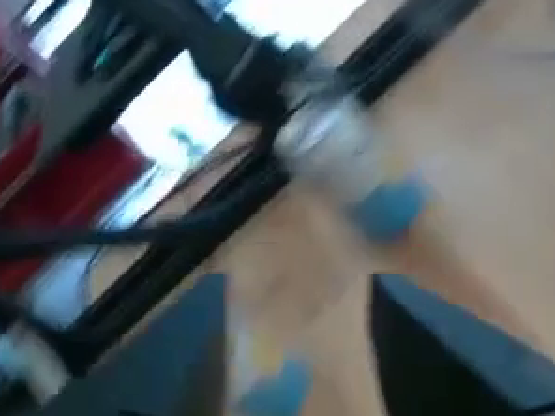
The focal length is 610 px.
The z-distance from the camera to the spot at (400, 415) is 3.6 in.
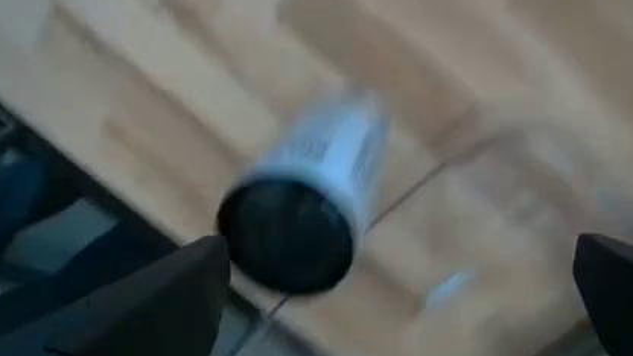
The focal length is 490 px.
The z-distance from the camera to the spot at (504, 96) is 11.8 in.
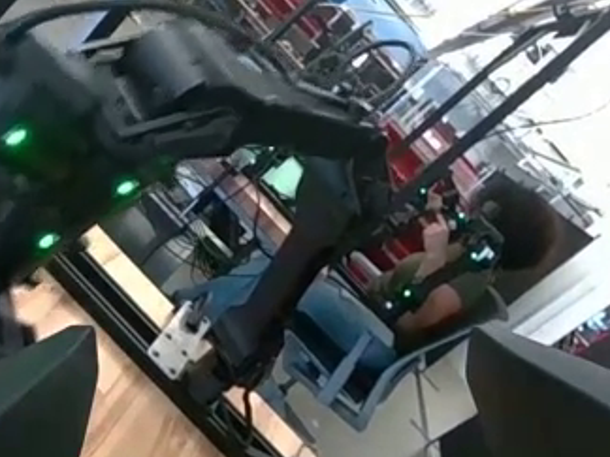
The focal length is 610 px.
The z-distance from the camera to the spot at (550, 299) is 194.5 in.
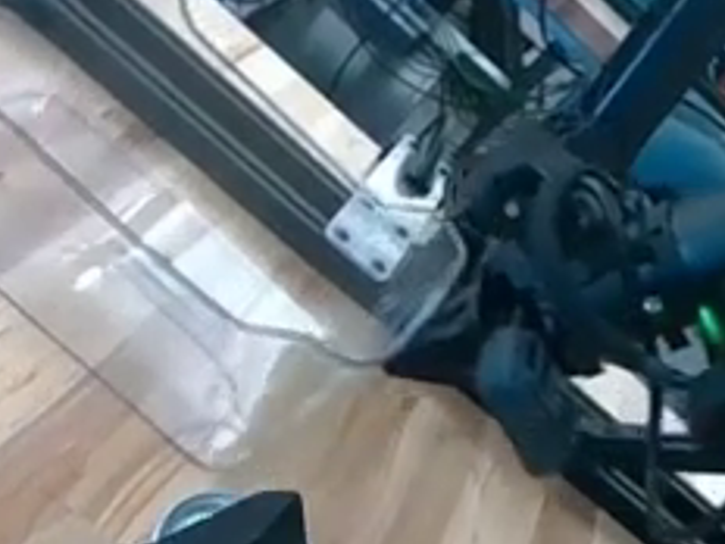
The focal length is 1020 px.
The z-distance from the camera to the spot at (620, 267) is 16.3 in.
